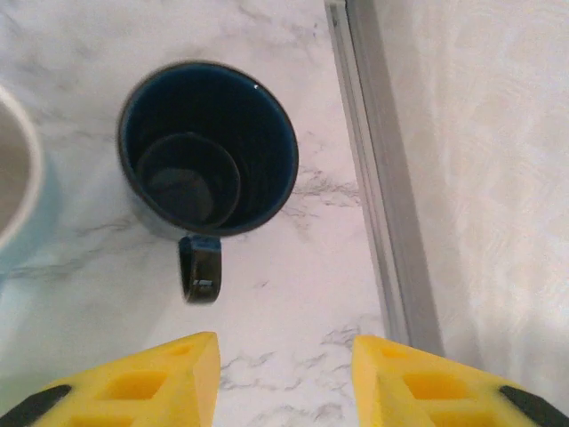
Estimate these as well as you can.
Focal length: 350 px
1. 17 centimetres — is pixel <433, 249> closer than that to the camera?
no
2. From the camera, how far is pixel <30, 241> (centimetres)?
About 20.4 centimetres from the camera.
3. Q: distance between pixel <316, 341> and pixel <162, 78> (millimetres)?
Roughly 211 millimetres in a straight line.
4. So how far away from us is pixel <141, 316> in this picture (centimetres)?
Pixel <141, 316> sits about 22.3 centimetres away.
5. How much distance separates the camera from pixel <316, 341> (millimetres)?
It's about 271 millimetres away.
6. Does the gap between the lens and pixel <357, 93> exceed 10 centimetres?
yes
